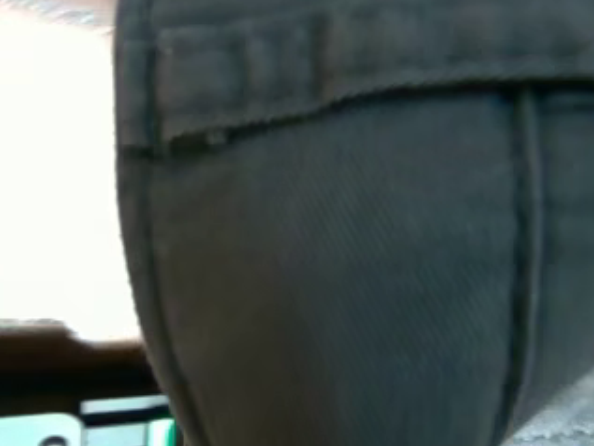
is the spot at pixel <42, 94> closer than 82 millimetres to the camera
A: Yes
B: No
B
From this vantage point, how far off is the spot at pixel <55, 216>?
A: 405 millimetres
B: 192 millimetres
B
depth from camera for the spot at pixel <15, 413>
A: 125 millimetres
B: 442 millimetres
C: 290 millimetres
D: 190 millimetres
D
Find the distance between the spot at pixel <77, 137> and the camera.
A: 1320 millimetres
B: 354 millimetres
C: 684 millimetres
D: 183 millimetres
D
The spot at pixel <49, 2> is how far from the camera?
A: 92 millimetres
B: 163 millimetres
C: 288 millimetres
B
Please determine how far apart the spot at pixel <87, 111> and the spot at pixel <42, 94> are.
13 millimetres
How far does the spot at pixel <77, 124> lie from the point of view of this shot?
A: 60 millimetres
B: 181 millimetres
C: 87 millimetres
D: 126 millimetres
B
